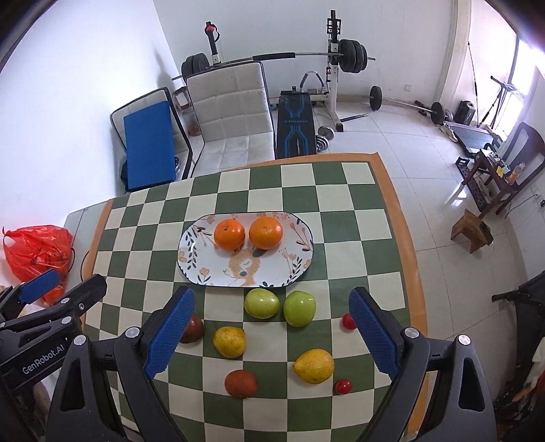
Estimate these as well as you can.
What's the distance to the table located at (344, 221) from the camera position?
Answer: 428 millimetres
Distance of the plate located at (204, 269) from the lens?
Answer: 406 millimetres
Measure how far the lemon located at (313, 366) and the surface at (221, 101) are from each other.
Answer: 1121 millimetres
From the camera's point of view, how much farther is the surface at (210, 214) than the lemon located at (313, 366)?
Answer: 215 millimetres
